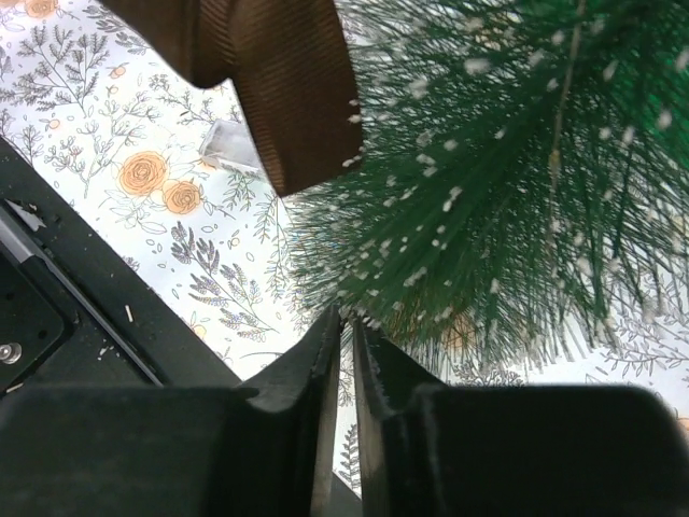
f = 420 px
Which of these two is further from the camera: the surface at (257, 162), the surface at (651, 336)?
Answer: The surface at (257, 162)
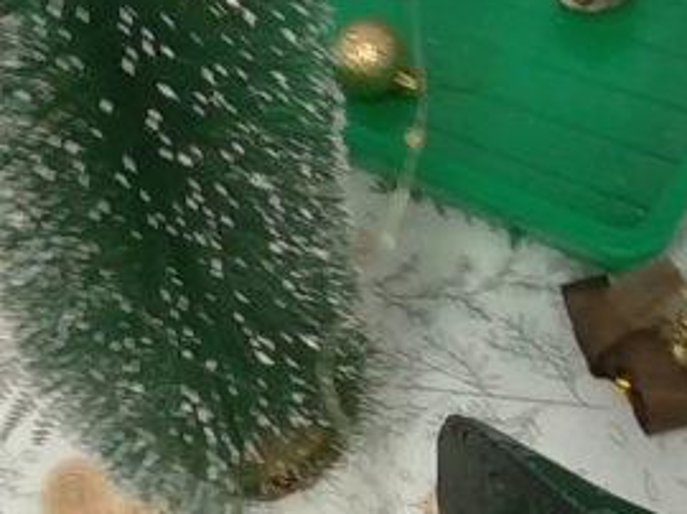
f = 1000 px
Which of these two is further from the camera: the surface at (314, 64), the surface at (393, 54)?
Answer: The surface at (393, 54)
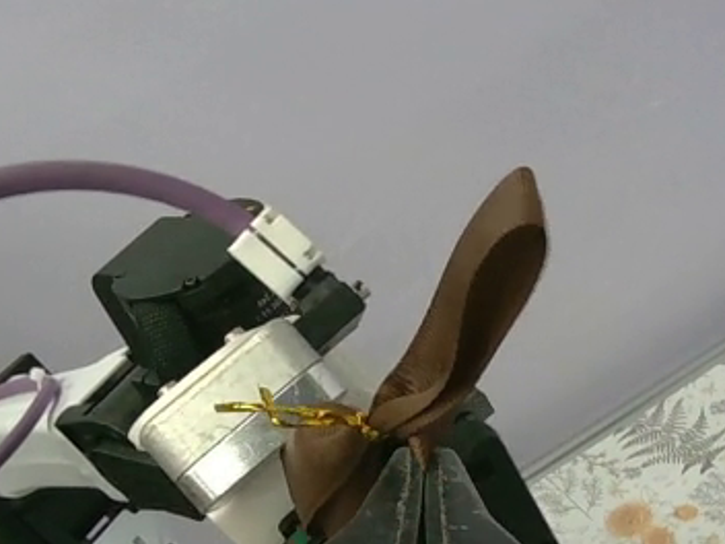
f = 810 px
Which of these two is further from the camera: the surface at (707, 29), the surface at (50, 42)?
Answer: The surface at (707, 29)
